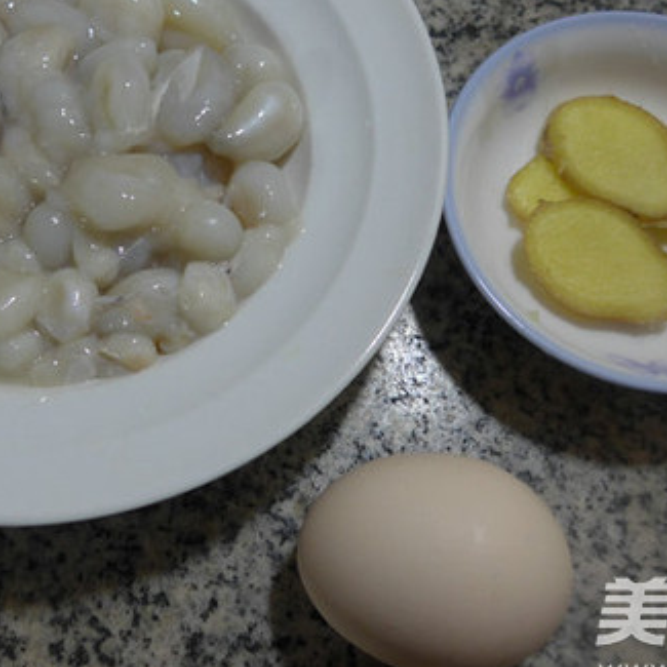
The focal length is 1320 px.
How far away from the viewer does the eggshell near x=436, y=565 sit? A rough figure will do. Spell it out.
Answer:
Twenty-five centimetres
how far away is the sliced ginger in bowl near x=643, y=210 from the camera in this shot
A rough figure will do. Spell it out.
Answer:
Thirty-one centimetres
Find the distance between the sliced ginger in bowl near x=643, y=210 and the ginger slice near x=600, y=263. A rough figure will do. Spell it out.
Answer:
Two centimetres
